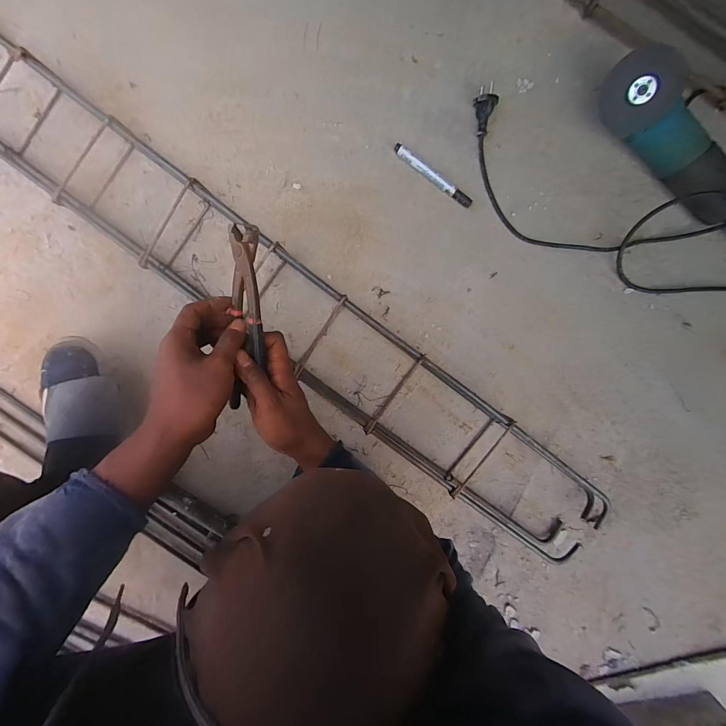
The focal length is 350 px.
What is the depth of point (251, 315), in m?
0.369
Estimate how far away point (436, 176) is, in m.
0.534
